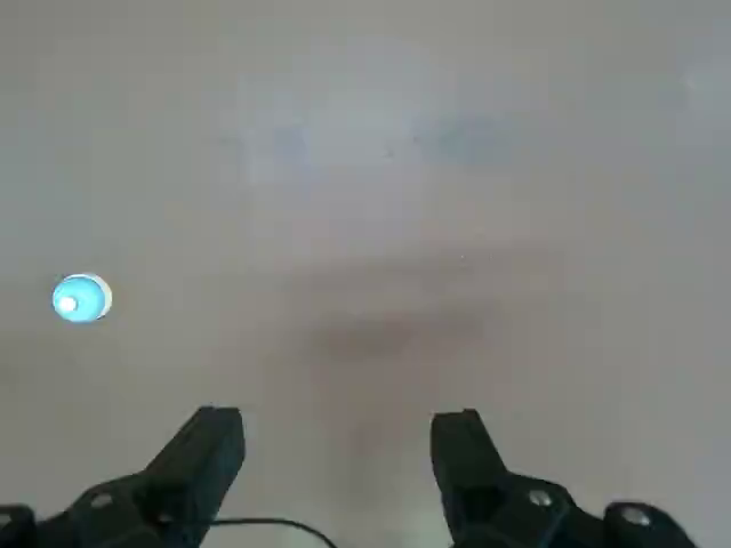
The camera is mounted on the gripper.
[request] The point at (x=529, y=125) or the point at (x=701, y=425): which one is farther away from the camera? Tell me briefly.
[reply] The point at (x=701, y=425) is deeper.
[request] The point at (x=618, y=402) to the point at (x=230, y=388), how far? Tell me briefly.
[reply] Just about 0.542 m.
[request] What's the z-distance of the point at (x=230, y=388) from the camera? Tell me briefly.
[reply] 0.605 m from the camera.
